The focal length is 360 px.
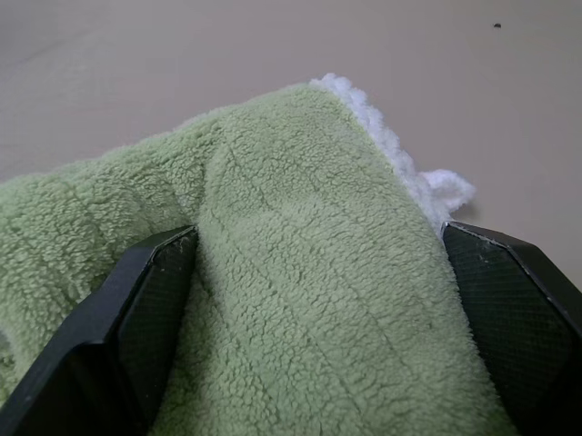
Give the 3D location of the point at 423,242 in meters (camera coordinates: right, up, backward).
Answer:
(0.033, -0.006, -0.087)

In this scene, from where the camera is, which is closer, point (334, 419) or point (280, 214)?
point (334, 419)

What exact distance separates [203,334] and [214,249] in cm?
2.2

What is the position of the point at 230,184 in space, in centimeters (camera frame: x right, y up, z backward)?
(-1.5, 0.9, -9.7)

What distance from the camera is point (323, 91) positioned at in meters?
0.120

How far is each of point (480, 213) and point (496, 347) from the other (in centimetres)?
7.3

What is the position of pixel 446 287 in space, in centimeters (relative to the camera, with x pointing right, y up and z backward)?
(3.7, -1.6, -8.3)

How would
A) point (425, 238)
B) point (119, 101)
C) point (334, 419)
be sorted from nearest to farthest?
point (334, 419) → point (425, 238) → point (119, 101)

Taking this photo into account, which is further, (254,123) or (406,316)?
(254,123)

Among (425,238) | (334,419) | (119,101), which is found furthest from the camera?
(119,101)

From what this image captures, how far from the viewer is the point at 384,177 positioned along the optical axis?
98 mm

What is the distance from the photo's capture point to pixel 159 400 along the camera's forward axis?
2.78 inches

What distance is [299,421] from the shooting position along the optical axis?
0.065 metres

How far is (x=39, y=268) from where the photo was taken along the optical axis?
0.240 ft

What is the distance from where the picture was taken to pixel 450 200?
0.119m

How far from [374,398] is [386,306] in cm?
1.8

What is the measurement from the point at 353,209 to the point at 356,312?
27 millimetres

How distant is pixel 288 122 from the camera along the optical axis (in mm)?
107

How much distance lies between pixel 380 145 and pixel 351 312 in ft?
0.178

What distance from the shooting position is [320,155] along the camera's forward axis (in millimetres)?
100

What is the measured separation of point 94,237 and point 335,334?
0.058 m

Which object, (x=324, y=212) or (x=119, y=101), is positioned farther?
(x=119, y=101)

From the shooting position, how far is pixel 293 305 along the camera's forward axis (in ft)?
0.249
